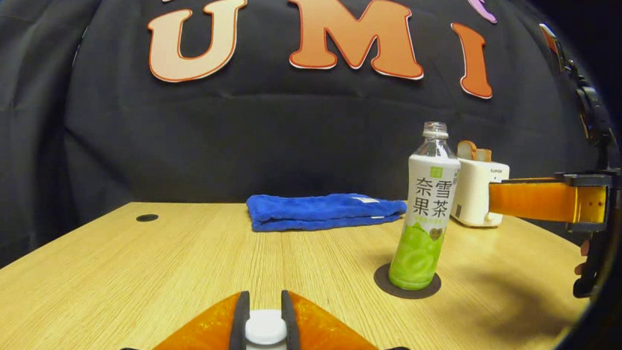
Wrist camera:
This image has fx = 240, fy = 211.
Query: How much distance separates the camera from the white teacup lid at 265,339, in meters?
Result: It's about 0.083 m away.
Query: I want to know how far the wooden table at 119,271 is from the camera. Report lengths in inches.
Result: Roughly 9.3 in from the viewpoint.
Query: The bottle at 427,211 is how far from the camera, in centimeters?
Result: 23.2 cm from the camera.
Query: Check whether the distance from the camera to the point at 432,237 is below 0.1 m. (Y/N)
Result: N
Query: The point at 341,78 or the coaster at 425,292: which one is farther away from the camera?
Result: That would be the point at 341,78.
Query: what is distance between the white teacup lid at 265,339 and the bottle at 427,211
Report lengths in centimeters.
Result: Approximately 21.1 cm.
